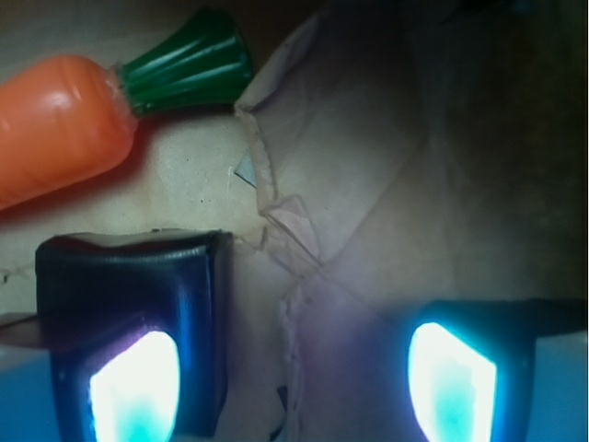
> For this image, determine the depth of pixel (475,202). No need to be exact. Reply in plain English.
Pixel (475,202) lies at roughly 87 mm from the camera.
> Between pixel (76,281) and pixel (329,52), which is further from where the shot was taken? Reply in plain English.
Depth comparison of pixel (329,52) and pixel (76,281): the farther is pixel (329,52).
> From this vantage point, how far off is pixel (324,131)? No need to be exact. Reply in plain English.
From where the picture was taken, pixel (324,131) is about 88 mm away.
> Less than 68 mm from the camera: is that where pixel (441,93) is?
no
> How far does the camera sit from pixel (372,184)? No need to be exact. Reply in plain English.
Pixel (372,184) has a depth from the camera of 89 mm.
